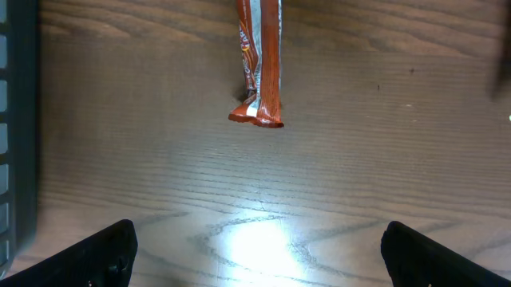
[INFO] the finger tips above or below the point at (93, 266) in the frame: Above
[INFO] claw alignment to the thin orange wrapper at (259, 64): Right by 0 centimeters / up by 3 centimeters
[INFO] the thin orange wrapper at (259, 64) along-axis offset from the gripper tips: 16 centimeters
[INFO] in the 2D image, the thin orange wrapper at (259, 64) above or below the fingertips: Above
